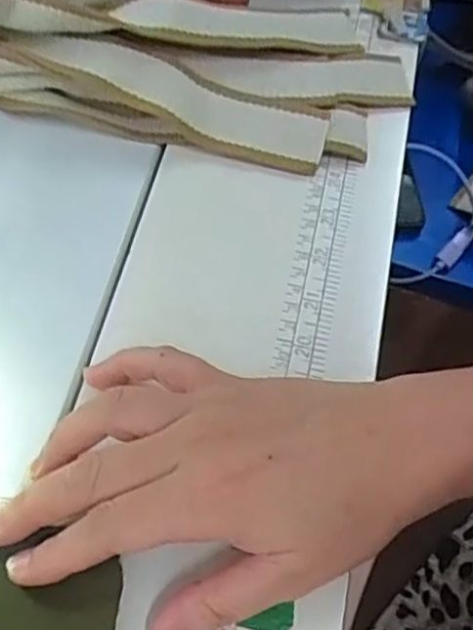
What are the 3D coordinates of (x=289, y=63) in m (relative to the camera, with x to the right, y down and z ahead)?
(0.028, -0.135, 0.398)

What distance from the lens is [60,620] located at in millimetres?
235

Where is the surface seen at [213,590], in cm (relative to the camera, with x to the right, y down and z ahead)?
(-0.8, 9.2, 22.8)

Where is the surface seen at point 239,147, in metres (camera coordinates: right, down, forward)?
(0.001, -0.084, 0.366)

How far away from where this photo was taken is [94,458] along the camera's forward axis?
0.787ft

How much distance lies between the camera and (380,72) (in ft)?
1.36

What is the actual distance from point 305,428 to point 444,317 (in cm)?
37.2

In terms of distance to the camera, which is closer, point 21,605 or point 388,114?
point 21,605

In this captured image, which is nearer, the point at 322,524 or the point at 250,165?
the point at 322,524

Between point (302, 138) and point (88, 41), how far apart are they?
116mm

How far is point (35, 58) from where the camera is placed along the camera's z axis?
34.7cm

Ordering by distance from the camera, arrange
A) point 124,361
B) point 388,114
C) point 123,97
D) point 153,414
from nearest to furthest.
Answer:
point 153,414, point 124,361, point 123,97, point 388,114

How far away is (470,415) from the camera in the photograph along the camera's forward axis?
265 millimetres

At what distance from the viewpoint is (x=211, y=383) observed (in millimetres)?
268

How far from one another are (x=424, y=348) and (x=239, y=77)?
32.1 centimetres

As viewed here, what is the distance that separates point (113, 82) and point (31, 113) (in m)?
0.05

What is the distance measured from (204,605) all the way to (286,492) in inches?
1.86

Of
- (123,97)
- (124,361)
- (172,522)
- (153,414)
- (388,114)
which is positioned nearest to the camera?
(172,522)

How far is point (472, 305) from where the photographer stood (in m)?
0.56

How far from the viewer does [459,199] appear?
0.58 m

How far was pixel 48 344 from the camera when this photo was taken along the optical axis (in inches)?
12.04

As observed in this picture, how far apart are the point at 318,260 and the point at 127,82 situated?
12.7 centimetres

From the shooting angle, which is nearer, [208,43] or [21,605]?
[21,605]
